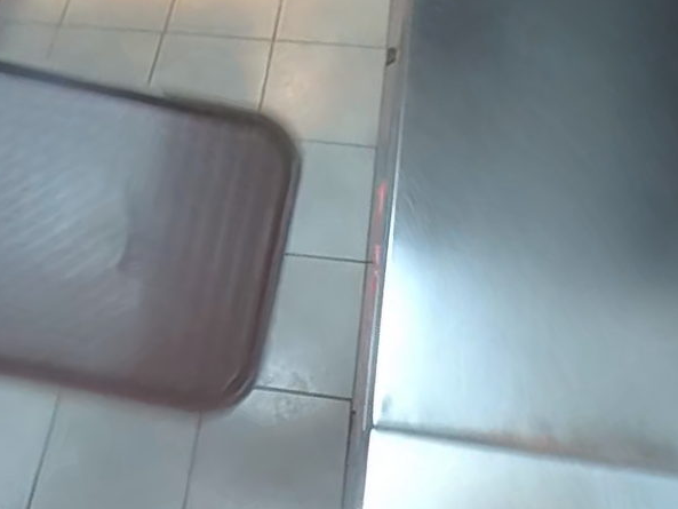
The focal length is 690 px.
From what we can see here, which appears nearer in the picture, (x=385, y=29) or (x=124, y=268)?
(x=124, y=268)

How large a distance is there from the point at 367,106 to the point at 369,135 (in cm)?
6.6

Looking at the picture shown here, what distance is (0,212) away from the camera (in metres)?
0.653

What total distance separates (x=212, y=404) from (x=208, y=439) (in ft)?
2.466

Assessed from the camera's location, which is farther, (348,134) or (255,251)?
(348,134)

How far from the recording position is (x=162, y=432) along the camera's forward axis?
4.388 feet

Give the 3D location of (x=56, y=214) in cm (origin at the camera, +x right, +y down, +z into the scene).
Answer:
(-27.9, -3.9, 66.5)

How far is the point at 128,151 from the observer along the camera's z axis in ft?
2.240

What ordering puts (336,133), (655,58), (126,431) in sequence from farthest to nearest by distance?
(336,133)
(126,431)
(655,58)

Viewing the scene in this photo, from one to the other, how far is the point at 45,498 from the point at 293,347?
0.541 m

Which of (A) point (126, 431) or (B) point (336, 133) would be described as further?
(B) point (336, 133)

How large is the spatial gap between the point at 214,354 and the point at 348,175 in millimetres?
989

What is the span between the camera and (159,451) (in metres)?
1.332

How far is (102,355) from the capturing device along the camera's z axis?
654 millimetres

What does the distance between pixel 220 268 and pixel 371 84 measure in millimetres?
1013

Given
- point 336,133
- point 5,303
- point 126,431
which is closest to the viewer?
point 5,303

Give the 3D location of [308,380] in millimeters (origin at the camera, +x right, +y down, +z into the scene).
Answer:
(-65, 249, 1408)

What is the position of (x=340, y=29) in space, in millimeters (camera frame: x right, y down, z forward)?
(2, -566, 1697)

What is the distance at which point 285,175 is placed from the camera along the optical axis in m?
0.684

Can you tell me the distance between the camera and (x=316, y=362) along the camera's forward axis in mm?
1408

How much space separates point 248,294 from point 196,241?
0.075m

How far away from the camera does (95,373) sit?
0.652 m

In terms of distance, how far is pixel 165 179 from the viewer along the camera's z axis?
68.4 cm
